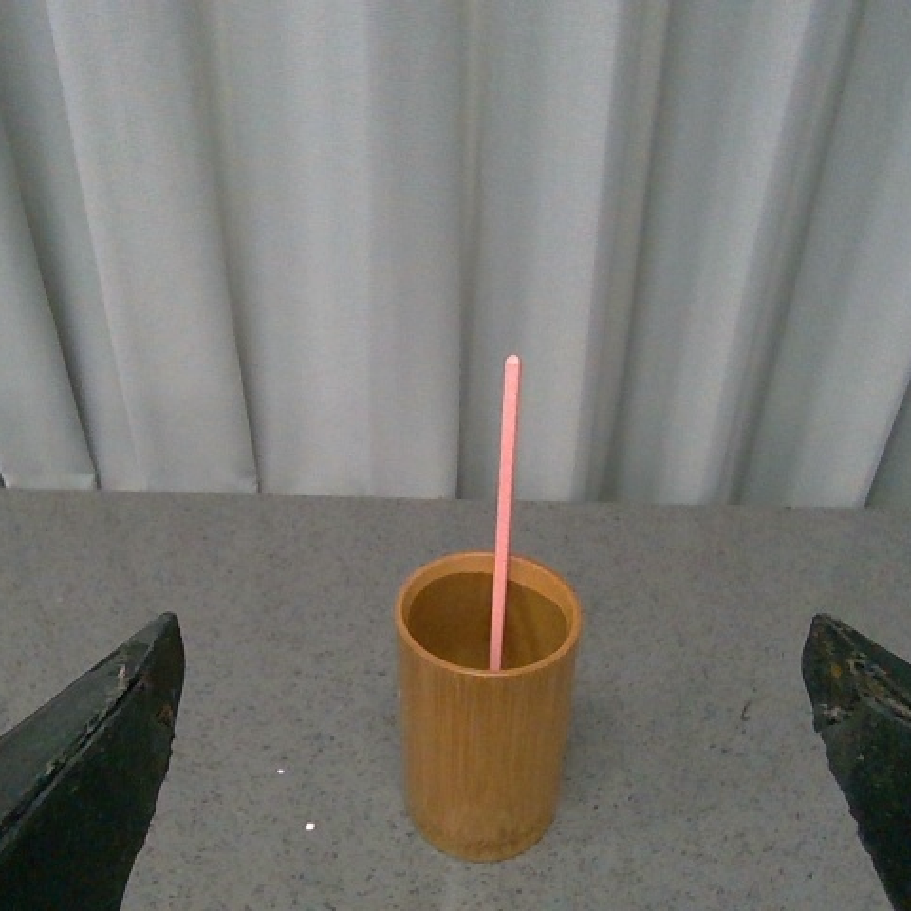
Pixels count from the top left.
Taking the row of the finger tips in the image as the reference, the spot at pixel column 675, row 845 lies below it.
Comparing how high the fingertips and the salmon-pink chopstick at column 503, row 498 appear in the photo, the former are lower.
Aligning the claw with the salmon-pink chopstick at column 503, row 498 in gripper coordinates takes 3 centimetres right and 12 centimetres down.
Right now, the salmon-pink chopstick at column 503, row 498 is 26 centimetres from the gripper tips.
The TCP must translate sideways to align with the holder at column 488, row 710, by 2 centimetres right.
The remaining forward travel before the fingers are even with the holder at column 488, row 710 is 14 centimetres.
